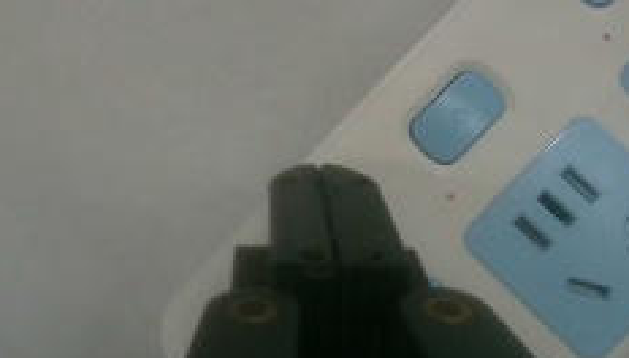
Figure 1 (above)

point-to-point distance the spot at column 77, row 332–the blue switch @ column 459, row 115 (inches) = 4
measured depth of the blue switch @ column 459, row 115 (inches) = 5
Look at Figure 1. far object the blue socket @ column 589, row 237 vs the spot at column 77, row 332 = spot at column 77, row 332
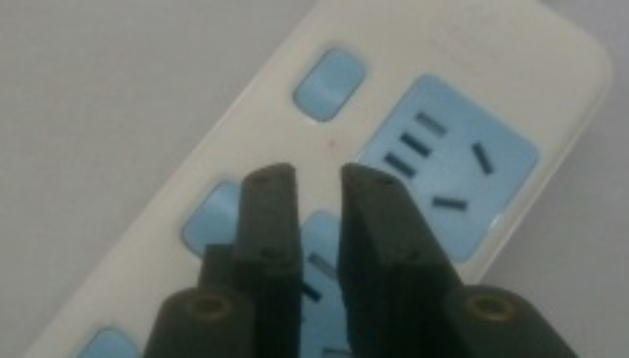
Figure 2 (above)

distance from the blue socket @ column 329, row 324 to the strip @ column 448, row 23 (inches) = 3
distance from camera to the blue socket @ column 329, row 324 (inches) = 5
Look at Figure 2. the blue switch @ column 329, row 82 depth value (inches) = 6
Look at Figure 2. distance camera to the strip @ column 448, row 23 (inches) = 6
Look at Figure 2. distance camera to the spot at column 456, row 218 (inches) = 5
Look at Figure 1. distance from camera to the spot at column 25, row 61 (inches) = 6
